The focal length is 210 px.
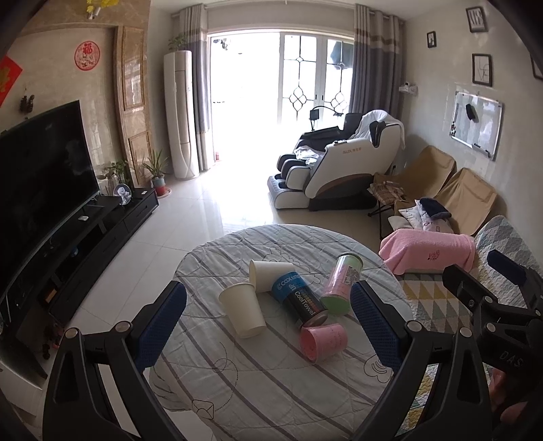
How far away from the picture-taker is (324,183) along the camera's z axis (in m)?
1.819

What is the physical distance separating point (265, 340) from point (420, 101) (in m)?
2.604

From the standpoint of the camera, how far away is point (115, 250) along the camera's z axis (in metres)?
1.393

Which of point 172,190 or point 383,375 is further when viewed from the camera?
point 172,190

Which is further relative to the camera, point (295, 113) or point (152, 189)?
point (295, 113)

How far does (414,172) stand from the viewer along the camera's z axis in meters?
1.672

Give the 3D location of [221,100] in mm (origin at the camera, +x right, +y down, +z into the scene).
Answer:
(-713, -1924, 2831)

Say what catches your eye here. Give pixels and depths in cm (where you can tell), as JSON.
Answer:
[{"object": "pink towel", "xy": [428, 251], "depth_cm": 79.3}, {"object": "round table", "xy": [258, 380], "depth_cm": 27.6}, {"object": "massage chair", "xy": [343, 166], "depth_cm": 171.6}, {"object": "small pink cup", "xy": [324, 343], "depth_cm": 28.2}, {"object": "TV", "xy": [44, 166]}, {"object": "white paper cup", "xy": [243, 310], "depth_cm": 33.6}]

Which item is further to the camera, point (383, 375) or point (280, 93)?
point (280, 93)

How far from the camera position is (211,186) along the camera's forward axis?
2.437m

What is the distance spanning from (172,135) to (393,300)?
107.81 inches

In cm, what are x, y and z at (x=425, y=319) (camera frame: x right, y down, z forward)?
(70.6, 42.9, 65.4)

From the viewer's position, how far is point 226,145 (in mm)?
3224

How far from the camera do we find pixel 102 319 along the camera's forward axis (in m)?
0.937

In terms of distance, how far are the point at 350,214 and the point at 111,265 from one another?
2.256m

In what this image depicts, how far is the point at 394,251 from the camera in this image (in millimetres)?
888

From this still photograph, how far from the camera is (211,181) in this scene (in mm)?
2555

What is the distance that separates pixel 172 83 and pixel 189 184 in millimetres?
1330
